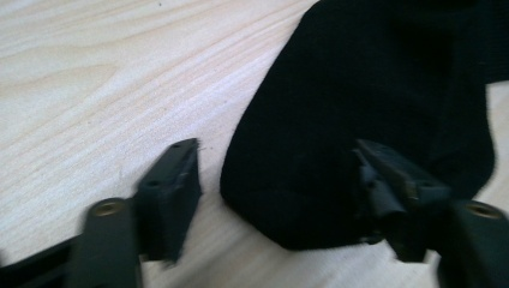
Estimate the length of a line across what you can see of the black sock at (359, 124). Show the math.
True size ≈ 12.7 cm
Edges: (238, 124), (486, 124)
Size in the image = 486 - 238 = 248 px
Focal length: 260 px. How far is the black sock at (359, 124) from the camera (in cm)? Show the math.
Distance from the camera = focal length · true size / size in the image = 260 · 12.7 / 248 = 13.3 cm
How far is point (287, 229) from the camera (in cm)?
10.7
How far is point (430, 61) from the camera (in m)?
0.14
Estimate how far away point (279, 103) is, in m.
0.13
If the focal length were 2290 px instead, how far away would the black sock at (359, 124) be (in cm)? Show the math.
Distance from the camera = focal length · true size / size in the image = 2290 · 12.7 / 248 = 117.3 cm
